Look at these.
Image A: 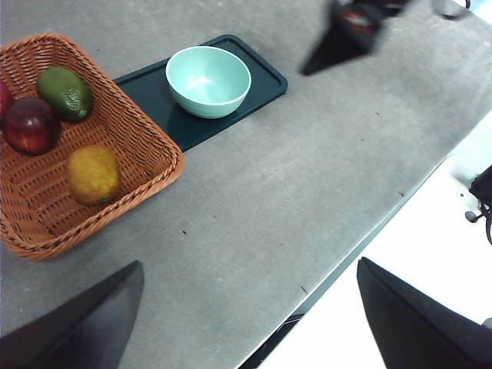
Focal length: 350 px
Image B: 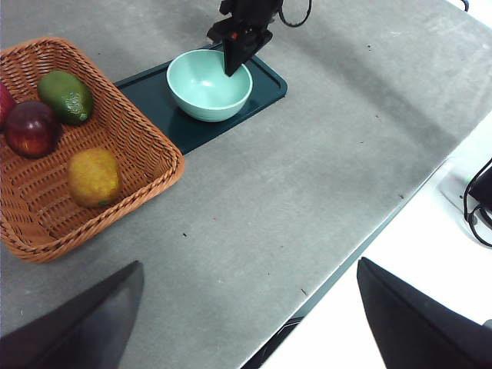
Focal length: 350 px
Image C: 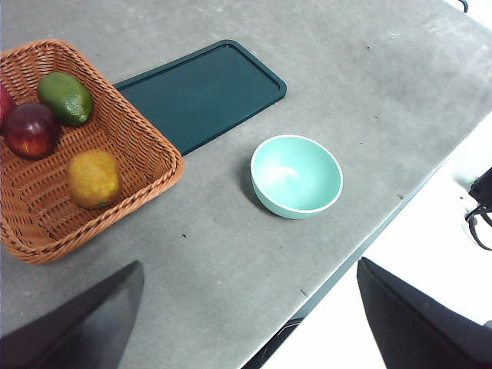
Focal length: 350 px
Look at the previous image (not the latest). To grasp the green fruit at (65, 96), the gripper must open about 5.0 cm.
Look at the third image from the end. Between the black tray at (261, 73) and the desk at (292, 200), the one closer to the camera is the desk.
